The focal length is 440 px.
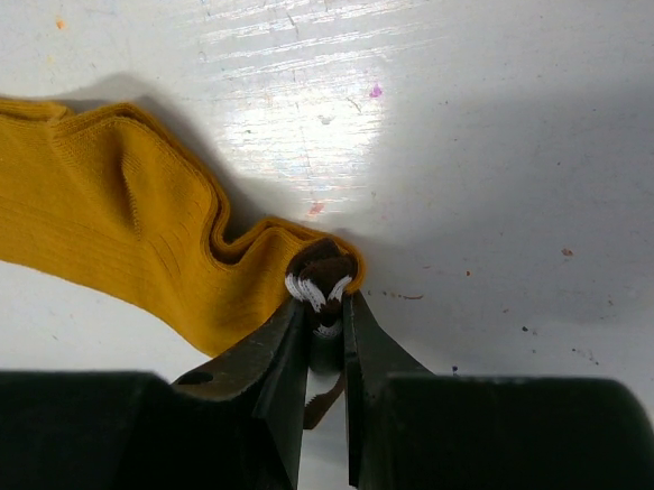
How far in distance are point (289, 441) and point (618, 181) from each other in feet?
0.318

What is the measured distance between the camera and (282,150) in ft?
0.426

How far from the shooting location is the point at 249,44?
0.115 m

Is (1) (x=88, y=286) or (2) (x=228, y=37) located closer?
(2) (x=228, y=37)

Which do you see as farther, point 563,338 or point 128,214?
point 128,214

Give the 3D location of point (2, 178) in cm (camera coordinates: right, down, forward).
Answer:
(-12.7, -2.6, 17.6)

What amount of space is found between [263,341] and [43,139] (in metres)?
0.115

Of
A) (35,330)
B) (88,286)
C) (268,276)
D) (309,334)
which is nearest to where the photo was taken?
(309,334)

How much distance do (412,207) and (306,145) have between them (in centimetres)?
3.5

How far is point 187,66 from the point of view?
0.125m

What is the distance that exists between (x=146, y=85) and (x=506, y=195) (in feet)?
0.356

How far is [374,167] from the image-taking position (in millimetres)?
123

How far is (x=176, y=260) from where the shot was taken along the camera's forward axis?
165 millimetres

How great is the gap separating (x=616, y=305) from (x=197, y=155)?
13.3 cm

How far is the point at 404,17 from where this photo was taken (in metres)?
0.098

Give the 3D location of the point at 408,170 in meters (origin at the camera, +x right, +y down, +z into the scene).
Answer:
(0.022, -0.020, 0.120)

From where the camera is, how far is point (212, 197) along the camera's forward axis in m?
0.141

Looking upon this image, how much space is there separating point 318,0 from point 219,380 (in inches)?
3.40

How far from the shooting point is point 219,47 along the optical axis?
11.8 centimetres

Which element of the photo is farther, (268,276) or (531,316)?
(268,276)

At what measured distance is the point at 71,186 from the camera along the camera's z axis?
0.534ft

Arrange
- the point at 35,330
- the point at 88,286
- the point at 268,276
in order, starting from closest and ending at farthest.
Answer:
the point at 268,276
the point at 88,286
the point at 35,330

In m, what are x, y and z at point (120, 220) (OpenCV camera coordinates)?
(-0.074, -0.009, 0.161)
